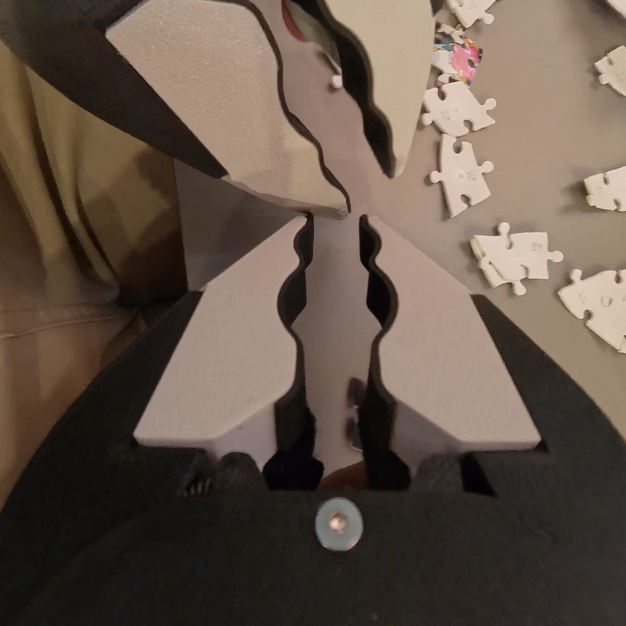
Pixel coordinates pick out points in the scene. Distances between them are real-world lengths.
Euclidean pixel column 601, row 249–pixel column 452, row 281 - 15.5 cm
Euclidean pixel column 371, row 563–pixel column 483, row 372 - 4.0 cm
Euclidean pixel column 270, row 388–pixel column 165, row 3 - 7.4 cm
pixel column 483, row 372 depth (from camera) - 7.6 cm
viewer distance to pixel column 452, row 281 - 9.7 cm
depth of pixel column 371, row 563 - 5.1 cm
